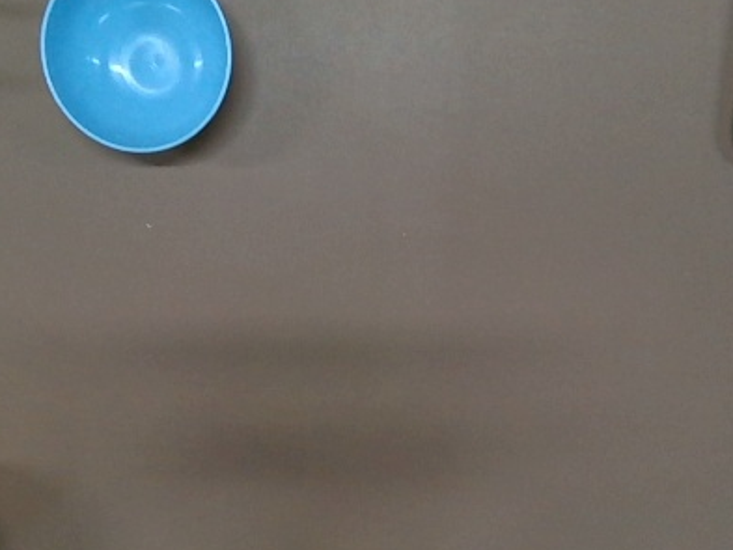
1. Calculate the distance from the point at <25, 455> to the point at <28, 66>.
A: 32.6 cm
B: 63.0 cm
A
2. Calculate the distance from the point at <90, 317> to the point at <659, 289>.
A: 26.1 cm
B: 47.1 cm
B
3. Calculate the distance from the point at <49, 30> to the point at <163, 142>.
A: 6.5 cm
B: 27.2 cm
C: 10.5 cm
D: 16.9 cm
C
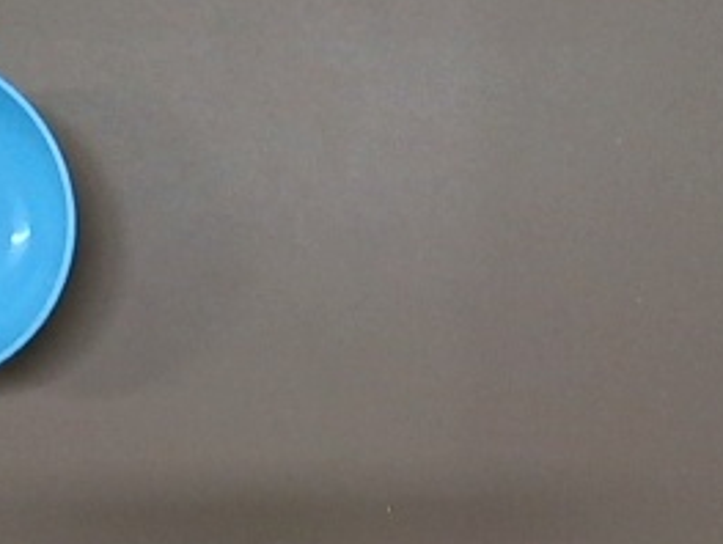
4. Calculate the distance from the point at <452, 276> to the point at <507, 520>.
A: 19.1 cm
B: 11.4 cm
B
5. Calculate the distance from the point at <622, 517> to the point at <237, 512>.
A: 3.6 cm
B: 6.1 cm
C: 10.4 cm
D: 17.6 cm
D
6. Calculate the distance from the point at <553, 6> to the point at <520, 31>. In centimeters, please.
1.7 cm.
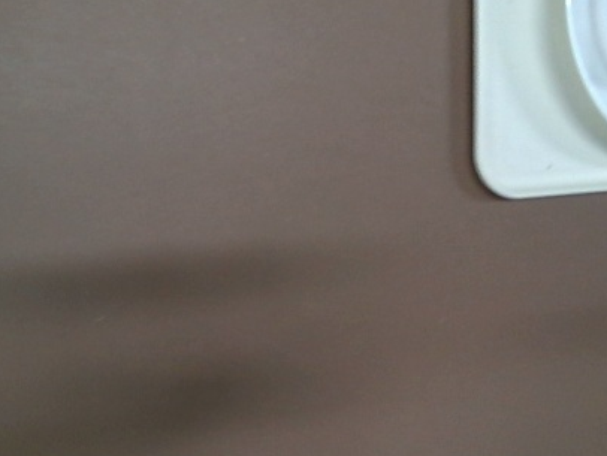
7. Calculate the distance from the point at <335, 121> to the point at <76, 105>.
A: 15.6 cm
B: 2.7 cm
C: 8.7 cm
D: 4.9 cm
A
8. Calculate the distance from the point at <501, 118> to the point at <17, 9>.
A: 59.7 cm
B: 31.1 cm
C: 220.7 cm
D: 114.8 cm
B
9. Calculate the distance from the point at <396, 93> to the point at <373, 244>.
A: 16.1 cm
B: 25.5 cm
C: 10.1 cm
C
